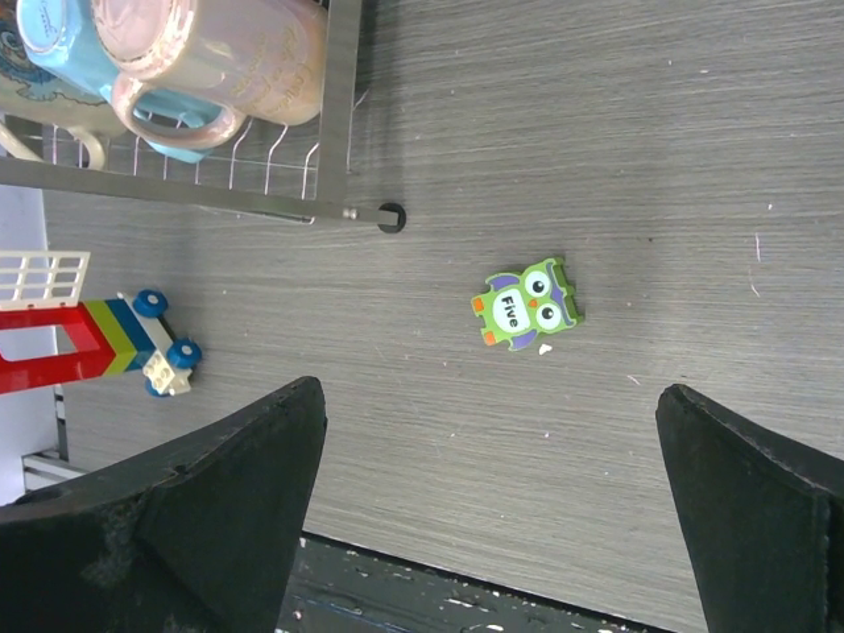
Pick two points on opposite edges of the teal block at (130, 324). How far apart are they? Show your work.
Physical size ≈ 6.8 cm
Opposite edges: (123, 299), (143, 365)
Apparent size = √((143 - 123)² + (365 - 299)²) = 69 px
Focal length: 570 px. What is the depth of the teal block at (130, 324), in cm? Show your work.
Distance from the camera = focal length × physical size / apparent size = 570 × 6.8 / 69 = 56.2 cm
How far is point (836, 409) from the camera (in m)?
0.339
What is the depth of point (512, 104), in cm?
39.7
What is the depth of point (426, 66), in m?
0.419
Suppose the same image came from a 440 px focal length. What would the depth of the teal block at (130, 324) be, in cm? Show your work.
Distance from the camera = focal length × physical size / apparent size = 440 × 6.8 / 69 = 43.4 cm
